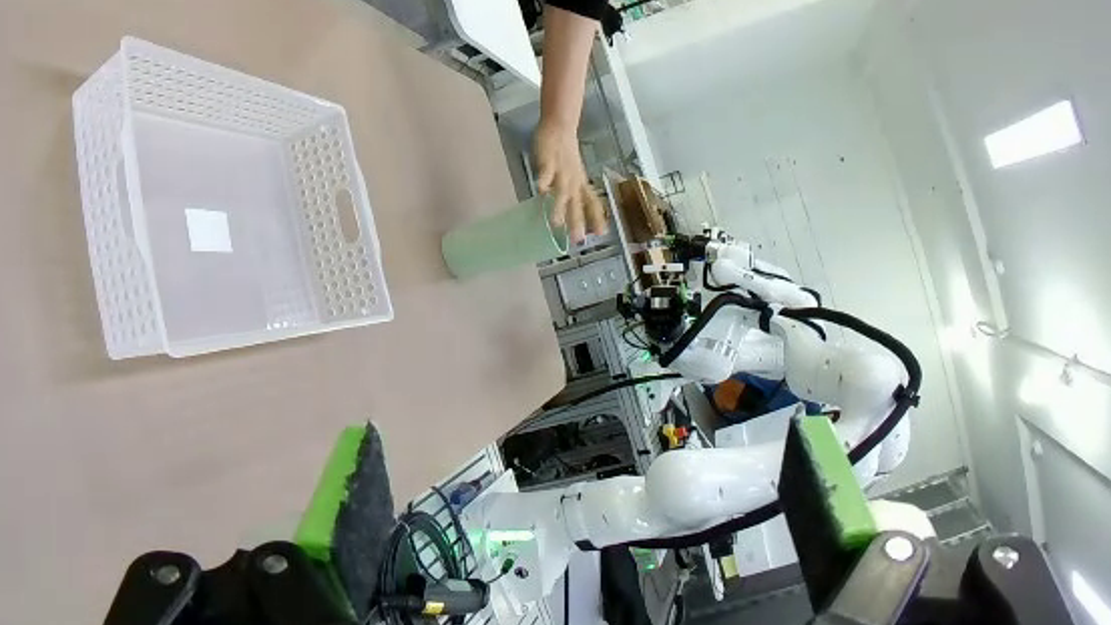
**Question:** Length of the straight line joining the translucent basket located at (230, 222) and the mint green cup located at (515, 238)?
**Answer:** 42.9 cm

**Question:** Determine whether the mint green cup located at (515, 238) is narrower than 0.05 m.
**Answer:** no

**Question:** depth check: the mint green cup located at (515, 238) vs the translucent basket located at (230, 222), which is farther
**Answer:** the mint green cup

